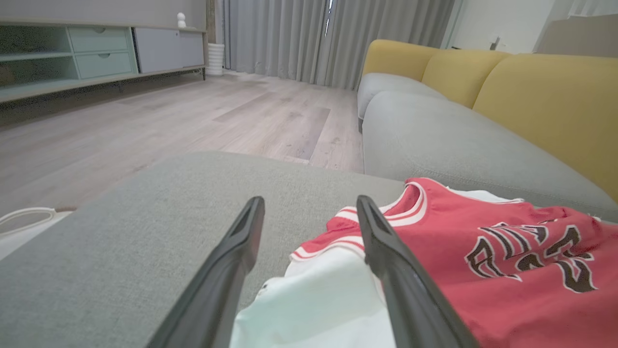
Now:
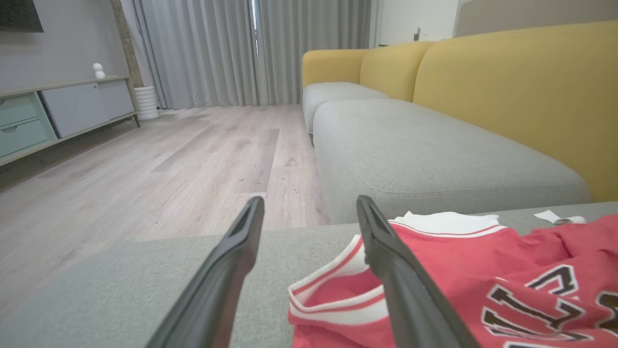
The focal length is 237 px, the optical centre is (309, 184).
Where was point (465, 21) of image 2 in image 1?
[550, 39]
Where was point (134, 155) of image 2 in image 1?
[199, 103]
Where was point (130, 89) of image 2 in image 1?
[204, 43]
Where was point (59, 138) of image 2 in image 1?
[139, 73]
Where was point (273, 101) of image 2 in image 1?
[329, 83]
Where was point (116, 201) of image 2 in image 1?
[180, 136]
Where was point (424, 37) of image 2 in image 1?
[501, 48]
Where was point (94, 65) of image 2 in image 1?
[179, 15]
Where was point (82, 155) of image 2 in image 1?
[154, 93]
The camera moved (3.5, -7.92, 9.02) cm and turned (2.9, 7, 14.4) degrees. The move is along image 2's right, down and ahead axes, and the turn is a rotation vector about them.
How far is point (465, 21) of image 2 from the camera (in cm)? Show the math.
Same point in image 1: (550, 39)
Lens distortion: too large to triangulate
Depth by eye ≈ 137.3 cm
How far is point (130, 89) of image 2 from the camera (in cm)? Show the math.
Same point in image 1: (204, 43)
Lens distortion: small
Without the rotation = (204, 43) rotated by (-2.9, -7, -14.4) degrees = (138, 84)
Disparity in x = 138 - 130 = 8 px, too small to triangulate
Depth by eye ≈ 220.9 cm
